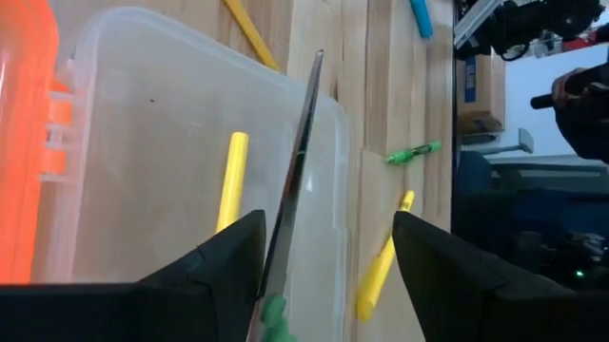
Input: Left or right: where is the yellow marker at (x=377, y=274) relative to the jaws?
Output: right
Input: Left or right: where is the bright orange lid relative to the jaws?
Output: left
Input: Vertically, in the tool's frame, how far is it from the tool tip's line to the yellow marker at (x=377, y=274)?
Output: 113 millimeters down
